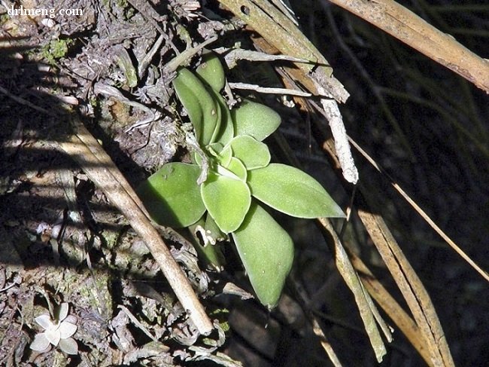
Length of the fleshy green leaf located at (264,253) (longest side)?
About 52 millimetres.
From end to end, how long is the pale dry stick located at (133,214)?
Around 116 millimetres long.
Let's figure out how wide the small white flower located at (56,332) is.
23 millimetres
